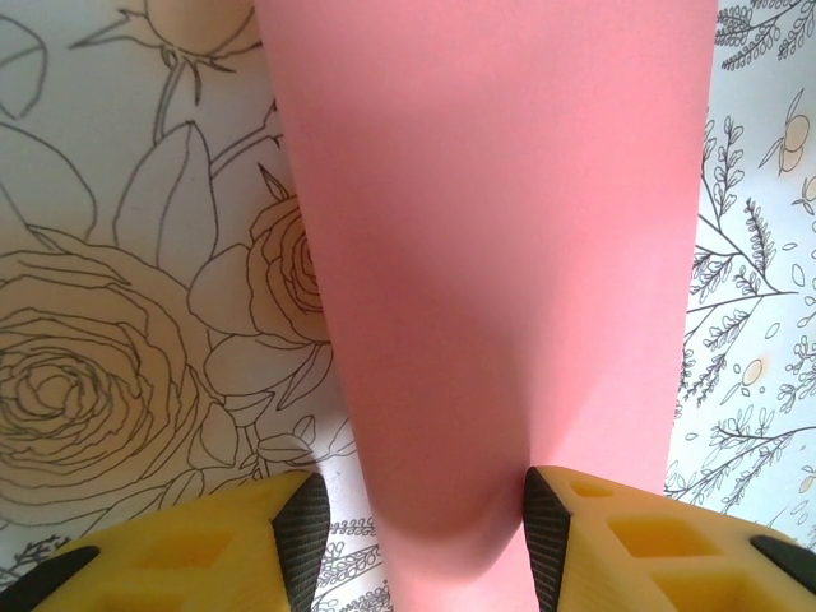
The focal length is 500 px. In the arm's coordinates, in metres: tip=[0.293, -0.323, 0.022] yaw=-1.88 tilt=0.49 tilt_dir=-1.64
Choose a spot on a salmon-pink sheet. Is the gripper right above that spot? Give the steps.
Salmon-pink sheet: at (494, 152)
Going straight down, the gripper lands at: (413, 478)
Offset right in the picture ≈ 0.015 m
Offset up in the picture ≈ 0.061 m
Picture right, in the arm's axes = (cos(yaw), sin(yaw)) = (cos(-1.88), sin(-1.88)) = (-0.304, -0.953)
Picture up, in the arm's axes = (-sin(yaw), cos(yaw)) = (0.953, -0.304)
Move = offset right · picture right + offset up · picture up = 0.015 · (-0.304, -0.953) + 0.061 · (0.953, -0.304) = (0.054, -0.033) m
New position = tip + move = (0.293, -0.323) + (0.054, -0.033) = (0.347, -0.356) m
Distance to move = √(0.054² + (-0.033)²) = 0.063 m
Lined up (within 0.02 m)? 0.063 ≥ 0.02, so no
